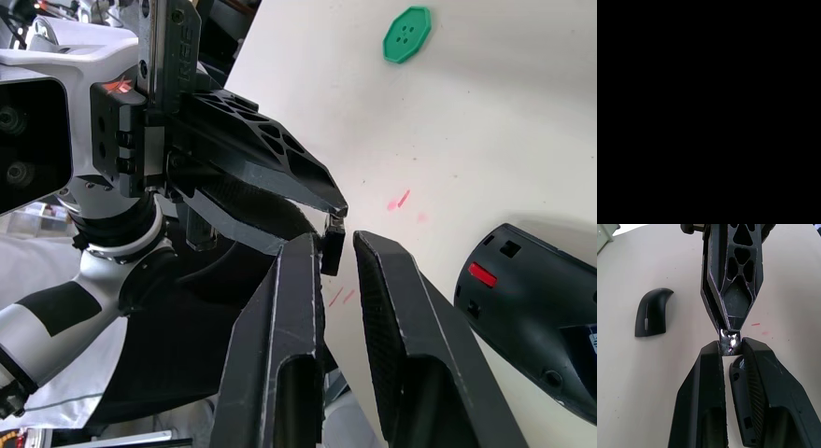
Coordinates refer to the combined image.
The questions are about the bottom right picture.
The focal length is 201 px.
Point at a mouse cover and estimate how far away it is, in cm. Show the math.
Pixel: (653, 310)
Edge pixels: (638, 309), (665, 315)
Size in pixels = √((665 - 638)² + (315 - 309)²) = 28 px
Actual size ≈ 4.9 cm
Depth = focal length · actual size / size in pixels = 201 · 4.9 / 28 = 35.2 cm
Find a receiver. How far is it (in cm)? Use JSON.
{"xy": [729, 341], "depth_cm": 9.6}
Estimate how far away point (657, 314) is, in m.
0.329
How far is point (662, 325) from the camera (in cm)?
32.1
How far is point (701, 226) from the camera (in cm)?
12.2
